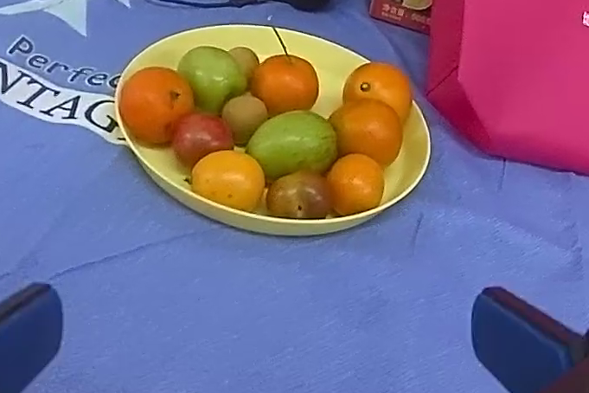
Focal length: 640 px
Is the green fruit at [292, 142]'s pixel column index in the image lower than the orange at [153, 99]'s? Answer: No
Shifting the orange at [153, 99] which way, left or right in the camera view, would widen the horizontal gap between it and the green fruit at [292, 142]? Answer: Left
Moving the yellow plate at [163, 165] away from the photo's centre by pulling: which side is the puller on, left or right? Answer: Left
